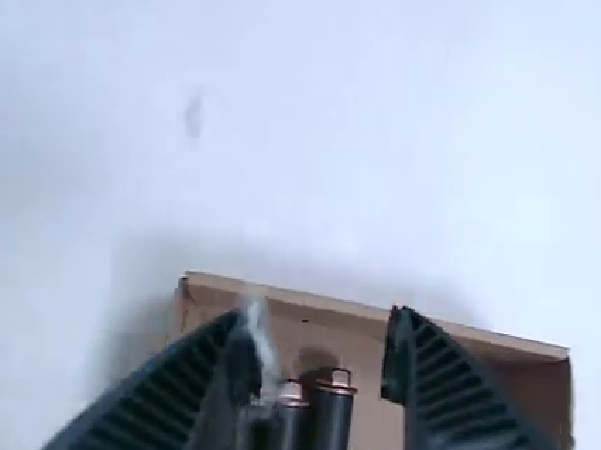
Q: Tell me which of point [481, 392] and point [488, 205] is more distant from the lens.
A: point [481, 392]
B: point [488, 205]
A: B
Q: need distance point [488, 205] to point [274, 100]
A: 29 inches
B: 15 inches
C: 8 inches
D: 4 inches
A: D
Q: What is the distance between the camera and point [227, 223]?
A: 42 inches
B: 27 inches
C: 11 inches
D: 18 inches
A: C
Q: What's the camera's distance to point [342, 339]?
A: 11 inches
B: 6 inches
C: 20 inches
A: A
